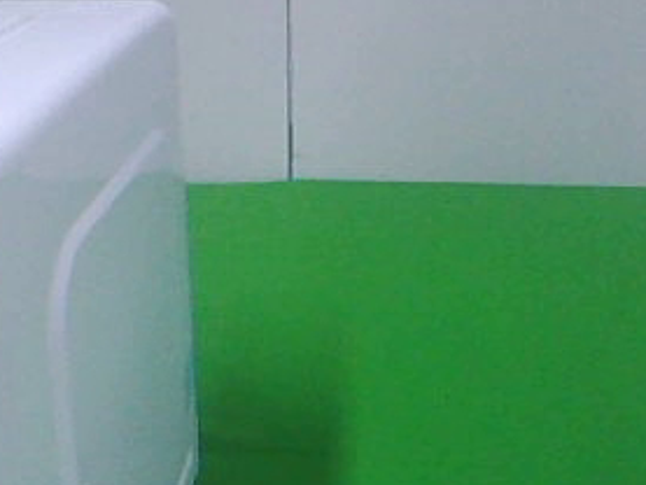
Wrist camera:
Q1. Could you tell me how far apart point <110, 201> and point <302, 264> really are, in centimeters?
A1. 45.5 cm

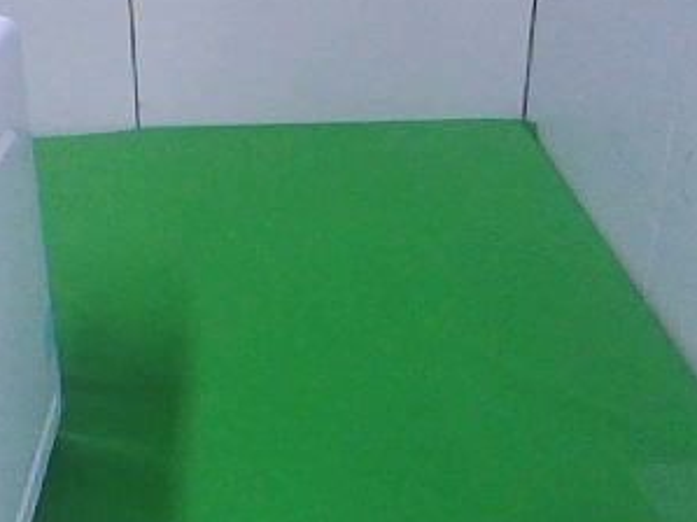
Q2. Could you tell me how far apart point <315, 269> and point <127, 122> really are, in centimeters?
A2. 32.4 cm

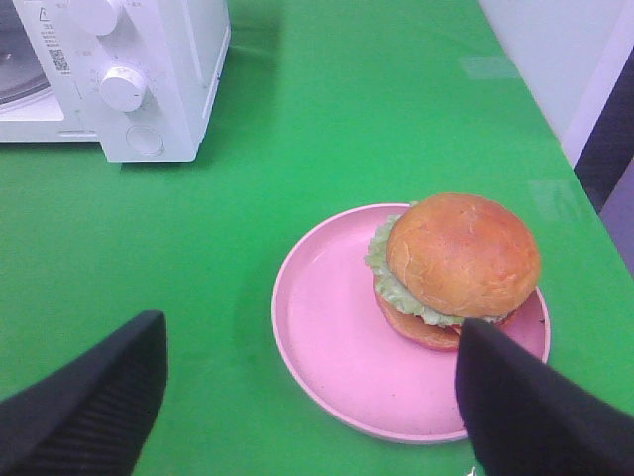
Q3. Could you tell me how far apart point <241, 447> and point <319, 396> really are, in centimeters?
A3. 6.3 cm

